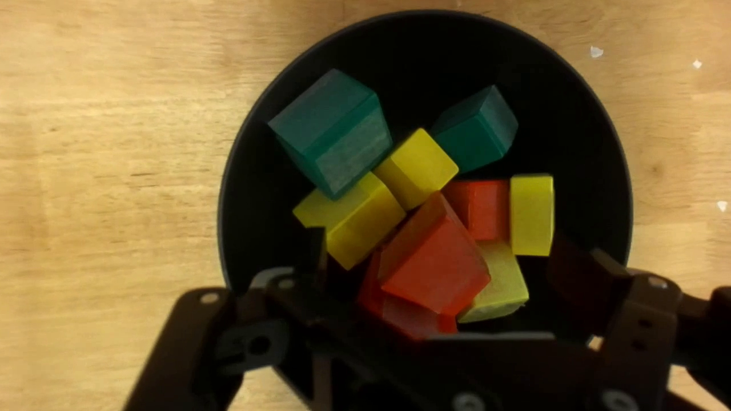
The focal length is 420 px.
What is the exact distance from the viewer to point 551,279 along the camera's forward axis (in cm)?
16.1

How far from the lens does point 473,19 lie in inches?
6.48

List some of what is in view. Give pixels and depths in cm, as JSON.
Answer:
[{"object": "topmost red block", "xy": [436, 262], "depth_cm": 17.0}, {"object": "green block", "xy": [334, 131], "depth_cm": 16.9}]

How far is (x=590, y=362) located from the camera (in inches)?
3.16

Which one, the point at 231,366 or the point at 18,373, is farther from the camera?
the point at 18,373

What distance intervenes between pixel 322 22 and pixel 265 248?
0.404 ft

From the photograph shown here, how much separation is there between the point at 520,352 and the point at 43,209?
23.8cm

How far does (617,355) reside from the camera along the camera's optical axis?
80 millimetres

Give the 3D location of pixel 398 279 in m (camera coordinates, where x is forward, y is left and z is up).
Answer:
(0.171, -0.013, -0.029)

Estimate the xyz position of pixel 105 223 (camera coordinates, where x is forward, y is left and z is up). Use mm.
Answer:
(219, 137, -8)

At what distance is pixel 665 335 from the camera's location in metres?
0.088

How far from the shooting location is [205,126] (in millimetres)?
220

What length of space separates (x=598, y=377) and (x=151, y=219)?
21.5cm

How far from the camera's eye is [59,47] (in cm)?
21.0

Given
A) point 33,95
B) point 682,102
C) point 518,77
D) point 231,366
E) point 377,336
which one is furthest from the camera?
point 682,102

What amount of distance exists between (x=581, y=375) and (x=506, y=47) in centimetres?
13.7

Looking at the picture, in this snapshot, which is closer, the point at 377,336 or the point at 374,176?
the point at 377,336

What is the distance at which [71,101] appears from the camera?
0.213 meters
